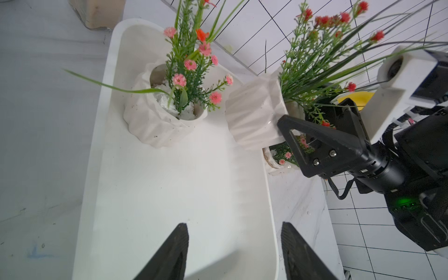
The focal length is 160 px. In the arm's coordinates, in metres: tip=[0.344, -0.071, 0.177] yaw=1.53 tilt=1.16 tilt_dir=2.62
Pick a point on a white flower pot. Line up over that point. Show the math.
White flower pot: at (255, 107)
Spot straight below the gripper: (140, 228)
Gap right in the image ≈ 0.048 m
Gap up in the image ≈ 0.117 m
Image right, in the arm's axes = (cos(yaw), sin(yaw)) = (cos(1.53), sin(1.53)) = (0.041, 0.999)
Image up, in the arm's axes = (-sin(yaw), cos(yaw)) = (-0.999, 0.041)
Move = gap right · image right + gap up · image up = 0.048 · (0.041, 0.999) + 0.117 · (-0.999, 0.041) = (-0.115, 0.053) m
Goal = tip + move = (0.344, -0.071) + (-0.115, 0.053) = (0.229, -0.018) m
Distance to move = √((-0.115)² + 0.053²) = 0.127 m
Already lined up (within 0.02 m)? 0.127 ≥ 0.02, so no
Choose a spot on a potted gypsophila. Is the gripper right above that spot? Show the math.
Potted gypsophila: at (168, 101)
Spot straight below the gripper: (140, 228)
Gap right in the image ≈ -0.023 m (measured parallel to the ground, though from here the point appears right of the landing spot)
Gap up in the image ≈ 0.127 m
Image right, in the arm's axes = (cos(yaw), sin(yaw)) = (cos(1.53), sin(1.53)) = (0.041, 0.999)
Image up, in the arm's axes = (-sin(yaw), cos(yaw)) = (-0.999, 0.041)
Move = gap right · image right + gap up · image up = -0.023 · (0.041, 0.999) + 0.127 · (-0.999, 0.041) = (-0.128, -0.018) m
Goal = tip + move = (0.344, -0.071) + (-0.128, -0.018) = (0.216, -0.089) m
Distance to move = √((-0.128)² + (-0.018)²) = 0.129 m
Lined up (within 0.02 m)? 0.129 ≥ 0.02, so no
